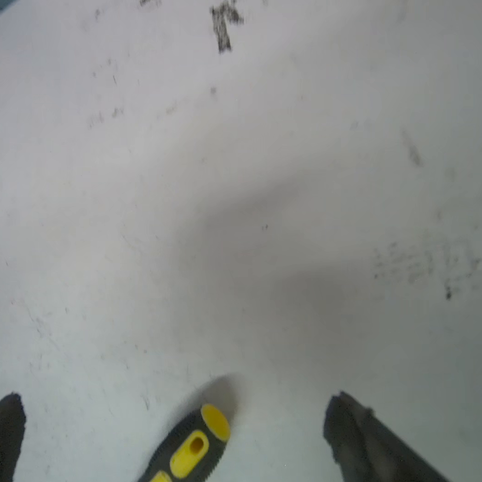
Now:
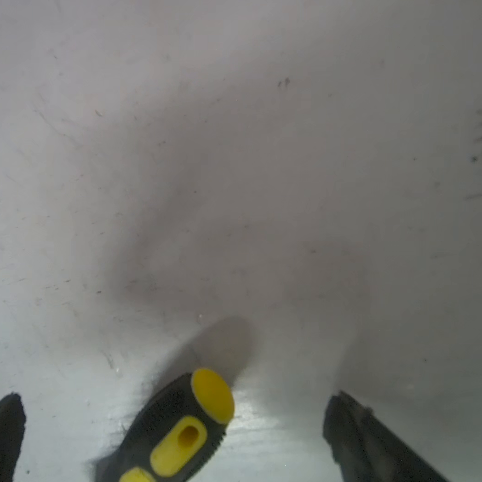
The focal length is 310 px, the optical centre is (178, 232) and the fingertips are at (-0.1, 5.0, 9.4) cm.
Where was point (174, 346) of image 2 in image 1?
[192, 393]
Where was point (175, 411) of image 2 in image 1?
[188, 427]
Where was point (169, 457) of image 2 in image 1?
[183, 461]
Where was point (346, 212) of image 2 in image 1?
[301, 304]
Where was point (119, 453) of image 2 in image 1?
[146, 471]
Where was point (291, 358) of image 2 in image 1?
[271, 404]
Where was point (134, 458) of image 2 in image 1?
[157, 465]
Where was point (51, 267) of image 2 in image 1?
[115, 332]
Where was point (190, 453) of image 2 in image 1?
[198, 458]
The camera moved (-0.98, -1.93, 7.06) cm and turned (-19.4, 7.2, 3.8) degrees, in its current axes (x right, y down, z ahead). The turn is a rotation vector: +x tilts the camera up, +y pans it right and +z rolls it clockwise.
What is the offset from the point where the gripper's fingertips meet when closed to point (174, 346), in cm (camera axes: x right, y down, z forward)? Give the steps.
Match in image 1: (192, 393)
Lens distortion: small
Corrected for the turn = (192, 393) rotated by (19.4, -7.2, -3.8) degrees = (160, 276)
Shift in y = 276 - 346 = -70 px
Pixels from centre = 276 - 232 = 44 px
Depth = (focal length * move down - pixels from centre * move ahead) / shift = (310 * (-1.93) - 44 * 7.06) / (-70) = (-598.3 - 310.64) / (-70) = -908.94 / (-70) = 13.0 cm
Right of the camera: about -0.2 cm
Down from the camera: about 4.5 cm
From the fingertips = (right, down, depth) - fingertips = (-0.2, 4.5, 13.0) - (-0.1, 5.0, 9.4) = (-0.1, -0.5, 3.6) cm
Would the fingertips close on that exact spot? no
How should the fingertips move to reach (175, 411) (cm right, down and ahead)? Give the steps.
Match in image 1: (188, 427)
Lens distortion: small
Corrected for the turn = (188, 427) rotated by (19.4, -7.2, -3.8) degrees = (158, 303)
Shift in y = 303 - 411 = -108 px
Pixels from centre = 303 - 232 = 71 px
Depth = (focal length * move down - pixels from centre * move ahead) / shift = (310 * (-1.93) - 71 * 7.06) / (-108) = (-598.3 - 501.26) / (-108) = -1099.56 / (-108) = 10.2 cm
Right of the camera: about -0.1 cm
Down from the camera: about 5.5 cm
From the fingertips = (right, down, depth) - fingertips = (-0.1, 5.5, 10.2) - (-0.1, 5.0, 9.4) = (0.0, 0.5, 0.8) cm
Would the fingertips close on that exact spot? yes
